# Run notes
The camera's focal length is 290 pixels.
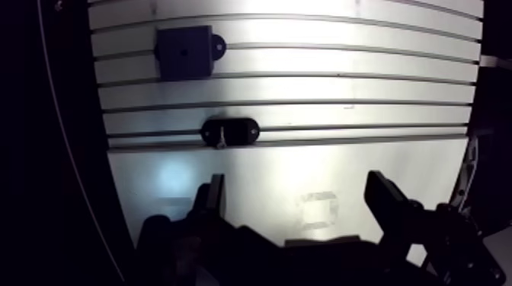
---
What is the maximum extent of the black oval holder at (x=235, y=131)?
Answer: Taking its longest dimension, the black oval holder at (x=235, y=131) measures about 4.2 inches.
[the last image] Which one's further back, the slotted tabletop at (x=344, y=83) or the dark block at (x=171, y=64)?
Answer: Of the slotted tabletop at (x=344, y=83) and the dark block at (x=171, y=64), the camera is farther from the slotted tabletop.
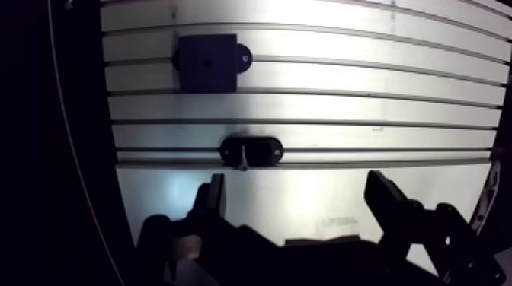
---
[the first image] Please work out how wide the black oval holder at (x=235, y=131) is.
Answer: The physical width of the black oval holder at (x=235, y=131) comes out to 2.0 inches.
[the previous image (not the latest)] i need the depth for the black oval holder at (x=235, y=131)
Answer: The black oval holder at (x=235, y=131) has a depth from the camera of 20.2 inches.
